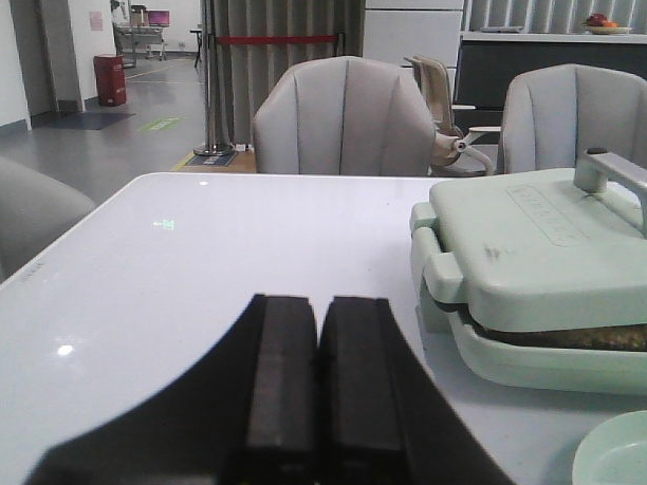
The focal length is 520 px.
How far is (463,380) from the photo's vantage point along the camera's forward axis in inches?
16.33

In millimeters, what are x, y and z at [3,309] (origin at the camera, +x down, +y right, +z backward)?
(64, -309, -508)

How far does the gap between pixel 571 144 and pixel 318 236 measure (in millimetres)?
996

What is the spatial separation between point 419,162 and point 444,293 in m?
1.049

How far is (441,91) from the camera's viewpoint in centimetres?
204.1

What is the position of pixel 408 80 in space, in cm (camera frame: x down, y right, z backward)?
(-44.9, 23.6, -142.2)

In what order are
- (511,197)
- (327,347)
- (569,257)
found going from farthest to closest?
(511,197), (569,257), (327,347)

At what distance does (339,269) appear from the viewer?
1.954 ft

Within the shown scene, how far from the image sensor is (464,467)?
68 mm

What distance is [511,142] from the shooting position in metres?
1.269

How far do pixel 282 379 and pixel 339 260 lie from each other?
0.533m

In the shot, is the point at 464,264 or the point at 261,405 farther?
the point at 464,264

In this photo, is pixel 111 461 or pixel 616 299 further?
pixel 616 299

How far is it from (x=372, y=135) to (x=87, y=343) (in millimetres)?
1140

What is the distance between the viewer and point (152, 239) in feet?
2.181

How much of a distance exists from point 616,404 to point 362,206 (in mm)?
465

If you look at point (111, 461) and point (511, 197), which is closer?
point (111, 461)

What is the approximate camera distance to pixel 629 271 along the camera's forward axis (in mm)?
348

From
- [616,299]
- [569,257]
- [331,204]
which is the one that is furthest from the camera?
[331,204]

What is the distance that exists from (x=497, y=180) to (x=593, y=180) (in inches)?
4.16

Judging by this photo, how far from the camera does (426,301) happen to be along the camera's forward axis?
0.468m

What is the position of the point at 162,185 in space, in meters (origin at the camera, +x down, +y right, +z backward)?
(-0.096, -0.272, -0.871)

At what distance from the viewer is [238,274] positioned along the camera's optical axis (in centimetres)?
58.1
